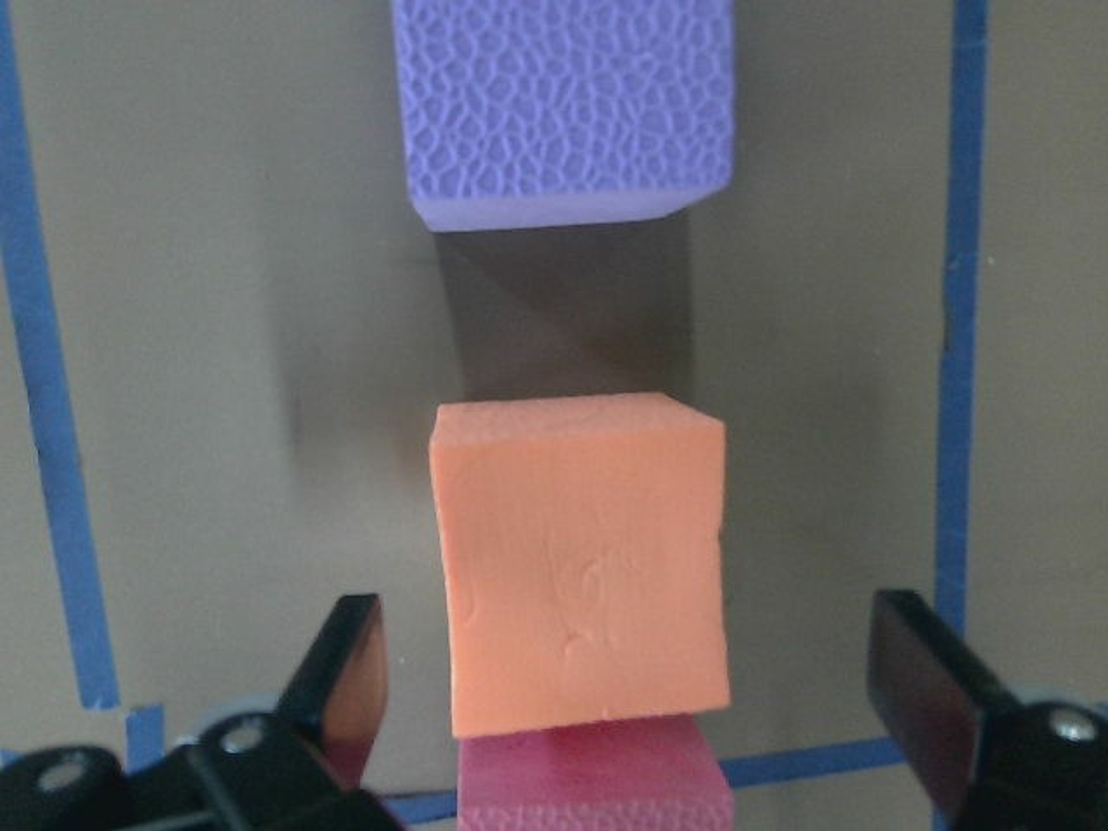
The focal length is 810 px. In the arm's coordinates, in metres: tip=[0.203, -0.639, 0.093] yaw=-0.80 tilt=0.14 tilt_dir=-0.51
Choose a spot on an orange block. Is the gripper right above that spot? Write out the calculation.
Orange block: at (579, 506)
Where the gripper would land: (623, 603)
Offset right in the image: about -0.009 m
Offset up in the image: about 0.021 m
Image right, in the arm's axes = (cos(yaw), sin(yaw)) = (cos(-0.80), sin(-0.80)) = (0.697, -0.717)
Image up, in the arm's axes = (-sin(yaw), cos(yaw)) = (0.717, 0.697)
Move = offset right * image right + offset up * image up = -0.009 * (0.697, -0.717) + 0.021 * (0.717, 0.697) = (0.009, 0.021) m
Target = tip + move = (0.203, -0.639) + (0.009, 0.021) = (0.212, -0.618) m
Distance to move = sqrt(0.009^2 + 0.021^2) = 0.023 m
Lined up (within 0.02 m)? 0.023 >= 0.02, so no
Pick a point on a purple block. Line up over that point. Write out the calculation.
Purple block: at (551, 111)
Where the gripper would land: (623, 603)
Offset right in the image: about -0.013 m
Offset up in the image: about 0.094 m
Image right, in the arm's axes = (cos(yaw), sin(yaw)) = (cos(-0.80), sin(-0.80)) = (0.697, -0.717)
Image up, in the arm's axes = (-sin(yaw), cos(yaw)) = (0.717, 0.697)
Move = offset right * image right + offset up * image up = -0.013 * (0.697, -0.717) + 0.094 * (0.717, 0.697) = (0.058, 0.075) m
Target = tip + move = (0.203, -0.639) + (0.058, 0.075) = (0.261, -0.564) m
Distance to move = sqrt(0.058^2 + 0.075^2) = 0.095 m
Lined up already (within 0.02 m)? 0.095 >= 0.02, so no
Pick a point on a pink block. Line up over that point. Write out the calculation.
Pink block: at (644, 774)
Where the gripper would land: (623, 603)
Offset right in the image: about 0.006 m
Offset up in the image: about -0.047 m
Image right, in the arm's axes = (cos(yaw), sin(yaw)) = (cos(-0.80), sin(-0.80)) = (0.697, -0.717)
Image up, in the arm's axes = (-sin(yaw), cos(yaw)) = (0.717, 0.697)
Move = offset right * image right + offset up * image up = 0.006 * (0.697, -0.717) + (-0.047) * (0.717, 0.697) = (-0.030, -0.037) m
Target = tip + move = (0.203, -0.639) + (-0.030, -0.037) = (0.173, -0.676) m
Distance to move = sqrt((-0.030)^2 + (-0.037)^2) = 0.048 m
Lined up already (within 0.02 m)? 0.048 >= 0.02, so no
